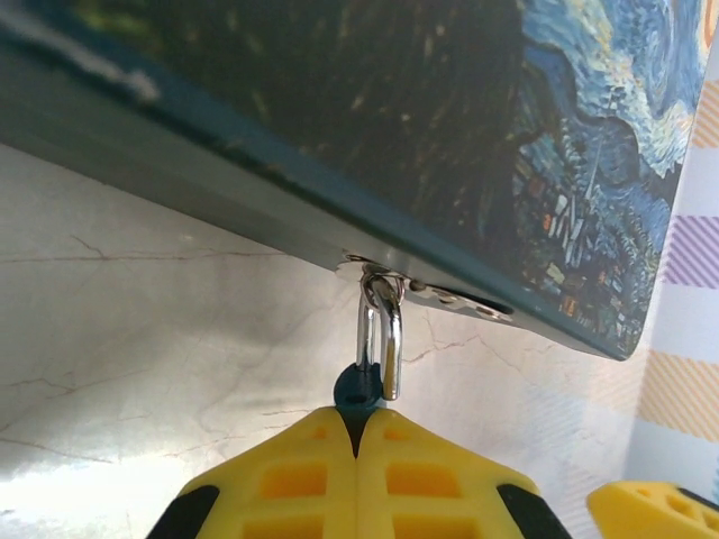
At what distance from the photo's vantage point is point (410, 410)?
0.602 feet

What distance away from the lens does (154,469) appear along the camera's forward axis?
0.109m

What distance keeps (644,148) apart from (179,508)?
0.121 metres

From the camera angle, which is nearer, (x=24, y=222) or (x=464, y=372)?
(x=24, y=222)

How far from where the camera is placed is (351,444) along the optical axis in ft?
0.249

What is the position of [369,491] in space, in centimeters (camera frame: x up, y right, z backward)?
(-3.1, 0.2, -6.2)

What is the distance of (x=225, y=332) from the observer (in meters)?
0.118

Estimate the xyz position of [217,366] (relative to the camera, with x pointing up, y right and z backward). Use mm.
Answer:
(-26, -36, -118)

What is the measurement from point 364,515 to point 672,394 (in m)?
0.626

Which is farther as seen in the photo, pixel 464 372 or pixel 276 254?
pixel 464 372

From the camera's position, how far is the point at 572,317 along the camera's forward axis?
89 mm

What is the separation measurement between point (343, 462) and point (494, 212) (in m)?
0.045

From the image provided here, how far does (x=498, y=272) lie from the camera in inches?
2.59

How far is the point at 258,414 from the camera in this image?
0.130m

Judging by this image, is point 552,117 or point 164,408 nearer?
point 552,117

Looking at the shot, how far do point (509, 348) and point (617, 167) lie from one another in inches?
6.44

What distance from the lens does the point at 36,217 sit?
85 millimetres
